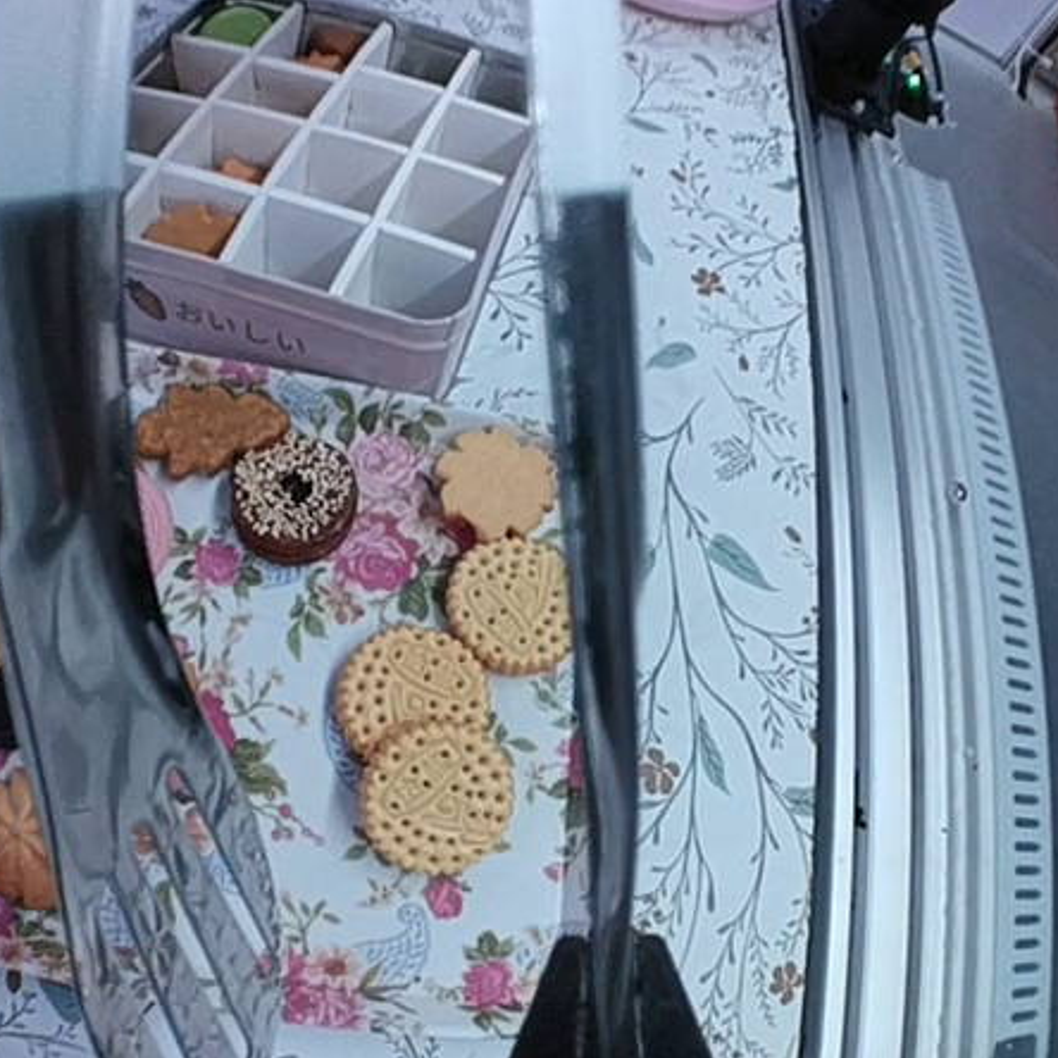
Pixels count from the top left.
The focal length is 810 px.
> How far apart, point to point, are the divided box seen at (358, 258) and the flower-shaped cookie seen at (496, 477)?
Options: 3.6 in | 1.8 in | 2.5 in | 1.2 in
3.6 in
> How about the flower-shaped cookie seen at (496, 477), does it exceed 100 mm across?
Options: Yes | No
No
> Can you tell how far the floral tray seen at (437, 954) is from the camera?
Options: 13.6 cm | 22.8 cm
22.8 cm
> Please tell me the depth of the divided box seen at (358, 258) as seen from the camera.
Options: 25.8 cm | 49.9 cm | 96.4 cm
25.8 cm
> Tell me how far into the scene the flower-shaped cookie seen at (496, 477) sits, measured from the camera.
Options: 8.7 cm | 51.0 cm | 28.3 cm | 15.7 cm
28.3 cm
